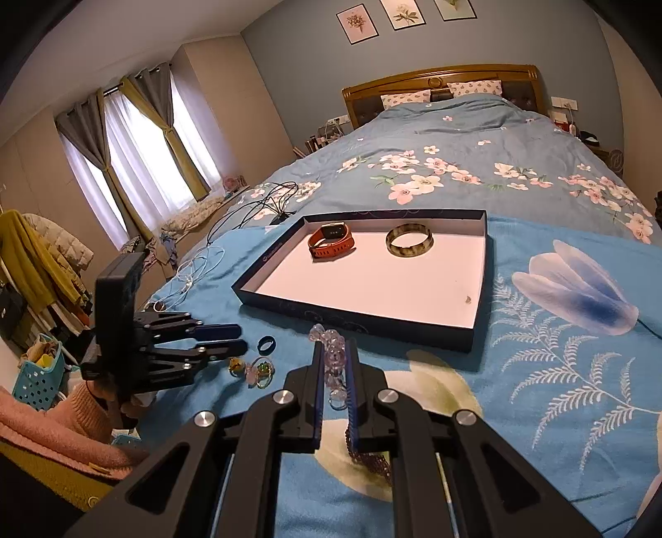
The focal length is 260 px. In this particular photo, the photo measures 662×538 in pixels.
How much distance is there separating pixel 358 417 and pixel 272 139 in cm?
314.1

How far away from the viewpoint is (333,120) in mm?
2257

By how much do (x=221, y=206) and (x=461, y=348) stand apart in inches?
98.91

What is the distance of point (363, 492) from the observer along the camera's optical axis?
12.9 centimetres

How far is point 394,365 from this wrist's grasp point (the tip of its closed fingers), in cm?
9.2

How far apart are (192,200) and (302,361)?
2.712 meters

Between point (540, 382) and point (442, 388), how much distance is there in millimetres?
83

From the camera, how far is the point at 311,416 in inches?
2.77

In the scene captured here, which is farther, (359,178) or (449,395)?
(359,178)

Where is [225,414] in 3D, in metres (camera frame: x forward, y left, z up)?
(0.215, 0.107, -0.127)

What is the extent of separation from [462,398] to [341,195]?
23.69 inches

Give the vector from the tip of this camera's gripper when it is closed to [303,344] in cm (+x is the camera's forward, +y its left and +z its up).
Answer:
(12.4, 3.1, -2.2)

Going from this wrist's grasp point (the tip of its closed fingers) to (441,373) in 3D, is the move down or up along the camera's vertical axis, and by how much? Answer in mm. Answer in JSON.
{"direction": "down", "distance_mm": 32}

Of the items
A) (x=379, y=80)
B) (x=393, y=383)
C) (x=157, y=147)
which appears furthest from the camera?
(x=157, y=147)

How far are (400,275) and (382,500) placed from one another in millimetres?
224

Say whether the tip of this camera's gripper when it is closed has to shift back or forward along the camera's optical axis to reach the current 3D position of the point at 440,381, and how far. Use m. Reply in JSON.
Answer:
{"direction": "forward", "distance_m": 0.044}

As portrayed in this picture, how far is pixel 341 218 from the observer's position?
0.394m

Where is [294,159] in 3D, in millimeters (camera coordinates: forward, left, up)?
(2876, 482, 1599)

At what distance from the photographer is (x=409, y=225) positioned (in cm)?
33.5

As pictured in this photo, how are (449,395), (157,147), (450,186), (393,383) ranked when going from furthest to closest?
(157,147)
(450,186)
(393,383)
(449,395)

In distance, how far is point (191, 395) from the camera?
0.245m

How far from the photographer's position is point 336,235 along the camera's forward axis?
0.389 metres

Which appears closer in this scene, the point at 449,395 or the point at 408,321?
the point at 449,395

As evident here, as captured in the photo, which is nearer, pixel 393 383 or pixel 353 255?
pixel 393 383

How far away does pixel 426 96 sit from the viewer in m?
1.506

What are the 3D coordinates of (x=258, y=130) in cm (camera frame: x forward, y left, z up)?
(238.9, 84.1, 176.3)

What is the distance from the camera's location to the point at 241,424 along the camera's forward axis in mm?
66
